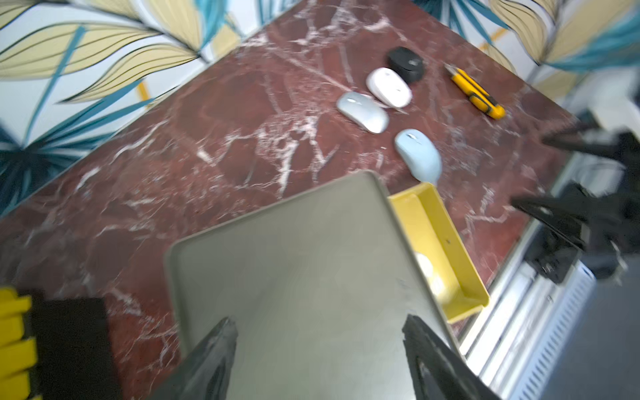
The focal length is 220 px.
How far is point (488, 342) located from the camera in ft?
1.219

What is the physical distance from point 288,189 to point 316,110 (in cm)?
18.1

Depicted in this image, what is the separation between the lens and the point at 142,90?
18.25 inches

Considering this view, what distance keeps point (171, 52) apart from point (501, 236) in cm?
74.5

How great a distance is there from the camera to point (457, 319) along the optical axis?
1.092 feet

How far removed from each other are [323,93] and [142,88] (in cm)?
37.7

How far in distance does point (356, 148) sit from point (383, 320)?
341 millimetres

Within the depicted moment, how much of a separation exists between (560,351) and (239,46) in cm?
83.8

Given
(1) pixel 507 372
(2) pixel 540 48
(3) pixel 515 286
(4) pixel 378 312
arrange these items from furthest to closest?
(2) pixel 540 48
(3) pixel 515 286
(1) pixel 507 372
(4) pixel 378 312

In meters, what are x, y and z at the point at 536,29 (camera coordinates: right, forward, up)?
(0.493, 0.508, 0.360)

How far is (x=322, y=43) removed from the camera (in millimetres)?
543

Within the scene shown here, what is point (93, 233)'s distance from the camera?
39.9 centimetres

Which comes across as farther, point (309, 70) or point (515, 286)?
point (309, 70)

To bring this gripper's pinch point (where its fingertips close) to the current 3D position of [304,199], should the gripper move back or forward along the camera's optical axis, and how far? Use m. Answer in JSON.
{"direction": "forward", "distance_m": 0.118}

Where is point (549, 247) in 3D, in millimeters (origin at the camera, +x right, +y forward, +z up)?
(430, 418, -86)

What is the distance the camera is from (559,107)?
1.710ft

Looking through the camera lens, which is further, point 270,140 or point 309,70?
point 309,70

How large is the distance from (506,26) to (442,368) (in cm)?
76.5

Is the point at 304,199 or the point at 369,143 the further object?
the point at 369,143

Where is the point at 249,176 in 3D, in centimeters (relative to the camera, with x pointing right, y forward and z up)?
(-13.8, 44.1, 4.0)

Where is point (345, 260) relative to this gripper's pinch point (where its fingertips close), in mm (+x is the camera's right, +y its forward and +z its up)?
(23, 104, -1)

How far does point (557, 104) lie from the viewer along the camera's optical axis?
0.523 meters

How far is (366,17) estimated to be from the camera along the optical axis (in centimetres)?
57.4

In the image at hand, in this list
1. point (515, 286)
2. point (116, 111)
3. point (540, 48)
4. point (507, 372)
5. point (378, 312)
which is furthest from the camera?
point (540, 48)

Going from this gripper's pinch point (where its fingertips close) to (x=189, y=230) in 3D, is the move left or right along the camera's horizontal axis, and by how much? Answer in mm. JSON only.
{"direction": "left", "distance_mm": 236}

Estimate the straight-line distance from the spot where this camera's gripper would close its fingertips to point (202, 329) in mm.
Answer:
140

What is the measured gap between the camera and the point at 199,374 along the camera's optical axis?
68 millimetres
